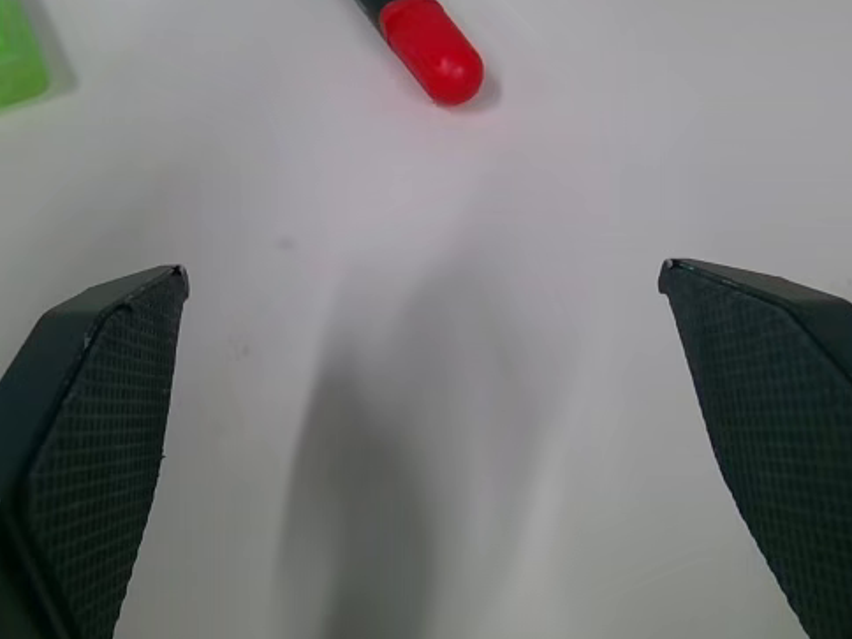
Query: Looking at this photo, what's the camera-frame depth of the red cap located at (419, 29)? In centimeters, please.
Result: Looks like 18.3 centimeters.
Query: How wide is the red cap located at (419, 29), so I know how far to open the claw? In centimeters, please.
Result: 1.6 centimeters wide.
